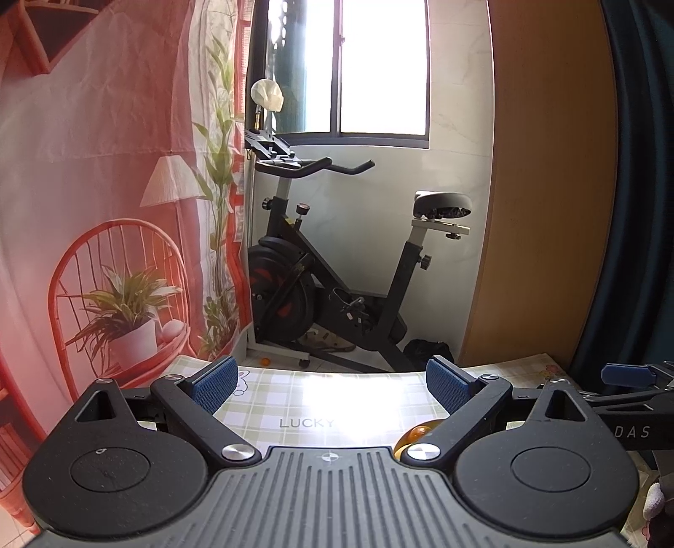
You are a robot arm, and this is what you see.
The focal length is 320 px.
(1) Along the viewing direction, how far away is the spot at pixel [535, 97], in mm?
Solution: 489 mm
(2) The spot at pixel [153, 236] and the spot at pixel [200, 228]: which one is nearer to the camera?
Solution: The spot at pixel [153, 236]
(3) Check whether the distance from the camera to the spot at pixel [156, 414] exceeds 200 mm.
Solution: No
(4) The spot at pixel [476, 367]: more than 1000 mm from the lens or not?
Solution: No
